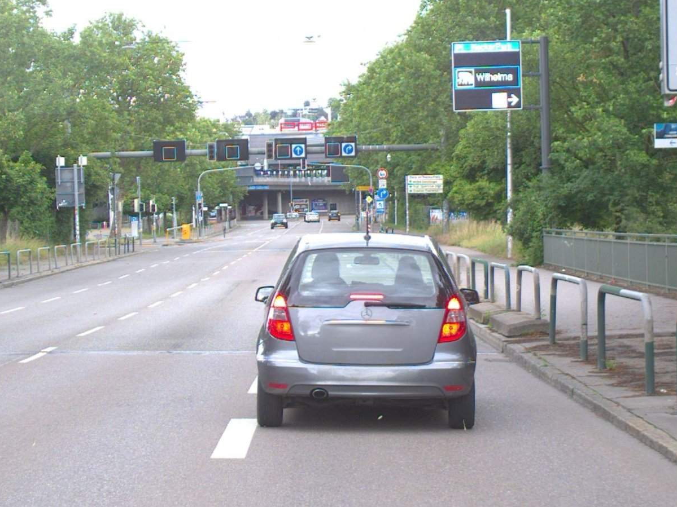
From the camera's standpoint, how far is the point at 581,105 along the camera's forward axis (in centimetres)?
6996

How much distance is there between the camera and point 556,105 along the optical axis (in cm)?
7139

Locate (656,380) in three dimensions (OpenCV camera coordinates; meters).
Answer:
(3.09, 1.23, 18.93)

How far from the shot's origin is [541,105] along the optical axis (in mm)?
67533

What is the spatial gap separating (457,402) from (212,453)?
204 cm

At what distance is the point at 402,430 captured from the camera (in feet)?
50.0

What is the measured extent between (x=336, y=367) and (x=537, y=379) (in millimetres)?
6932

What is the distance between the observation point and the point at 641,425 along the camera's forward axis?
1555 centimetres

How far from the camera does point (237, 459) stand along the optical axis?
13.2m

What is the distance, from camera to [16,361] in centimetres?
2400

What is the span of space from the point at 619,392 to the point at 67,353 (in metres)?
9.57

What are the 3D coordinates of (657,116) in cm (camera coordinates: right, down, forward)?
(998, -427, 6107)

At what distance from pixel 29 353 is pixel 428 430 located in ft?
36.3

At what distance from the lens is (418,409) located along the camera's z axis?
14.6 meters

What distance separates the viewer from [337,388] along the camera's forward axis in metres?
14.3

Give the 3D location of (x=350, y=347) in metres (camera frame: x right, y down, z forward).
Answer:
(0.09, 0.70, 14.49)

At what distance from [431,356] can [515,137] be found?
59460 mm

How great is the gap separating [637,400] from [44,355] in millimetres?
10408
